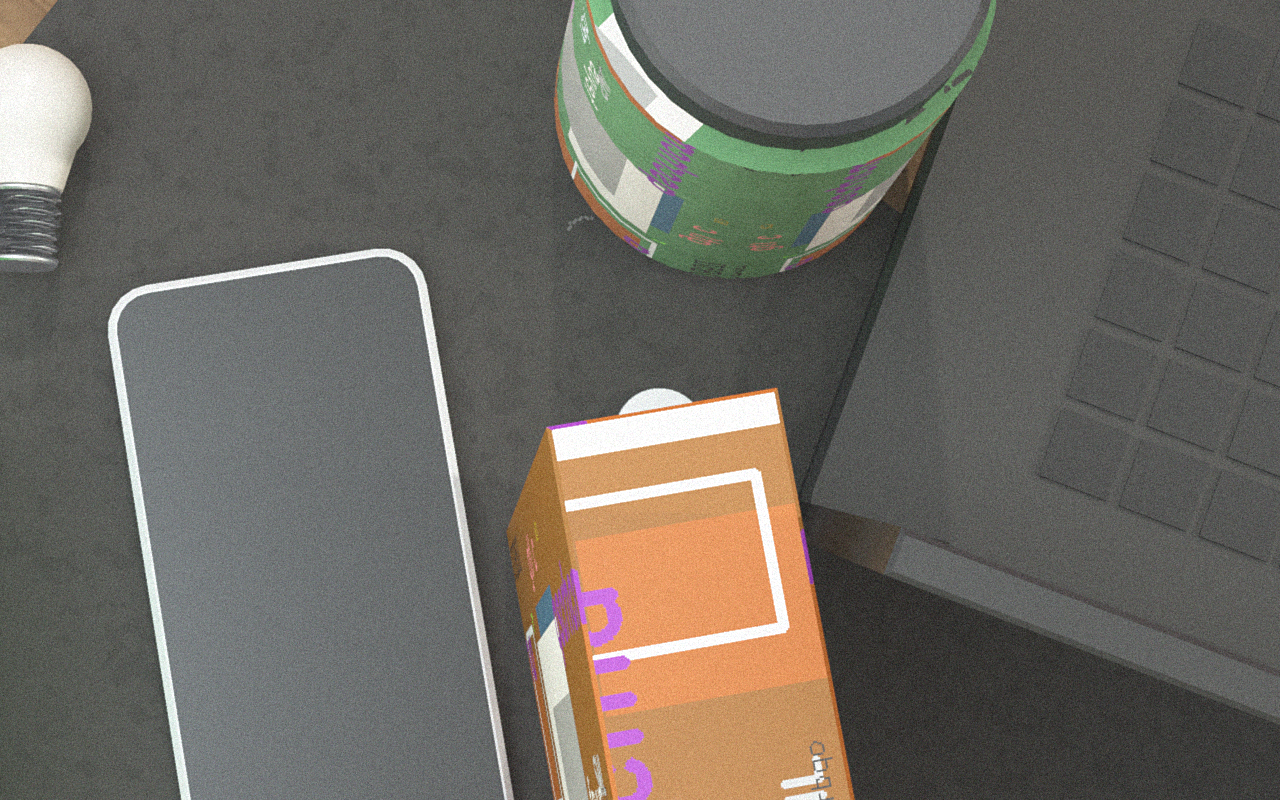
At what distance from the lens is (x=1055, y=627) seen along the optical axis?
0.552 m

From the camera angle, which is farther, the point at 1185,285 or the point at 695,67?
the point at 1185,285

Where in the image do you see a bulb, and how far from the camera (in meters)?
(36, 150), 0.756 meters

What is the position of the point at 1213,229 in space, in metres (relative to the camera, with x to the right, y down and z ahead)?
(0.128, -0.038, 0.785)

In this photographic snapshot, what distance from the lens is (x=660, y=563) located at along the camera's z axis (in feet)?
1.958

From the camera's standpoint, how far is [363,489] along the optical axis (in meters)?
0.766

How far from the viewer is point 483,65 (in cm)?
79.0

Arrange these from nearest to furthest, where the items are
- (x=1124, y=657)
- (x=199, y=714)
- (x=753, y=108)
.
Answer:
(x=1124, y=657) < (x=753, y=108) < (x=199, y=714)

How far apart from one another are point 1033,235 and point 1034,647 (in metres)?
0.092

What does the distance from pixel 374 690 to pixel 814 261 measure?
0.138 metres

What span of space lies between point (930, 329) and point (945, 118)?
0.048 meters

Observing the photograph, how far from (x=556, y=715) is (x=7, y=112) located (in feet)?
0.585

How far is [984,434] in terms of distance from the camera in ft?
2.542

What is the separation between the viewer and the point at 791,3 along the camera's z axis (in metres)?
0.651

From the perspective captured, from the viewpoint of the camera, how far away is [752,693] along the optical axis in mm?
595

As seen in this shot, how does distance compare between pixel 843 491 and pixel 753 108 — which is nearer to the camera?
pixel 753 108

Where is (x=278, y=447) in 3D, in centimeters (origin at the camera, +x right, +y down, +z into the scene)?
(-7.9, 1.0, 76.6)

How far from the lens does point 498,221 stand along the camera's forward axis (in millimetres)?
785
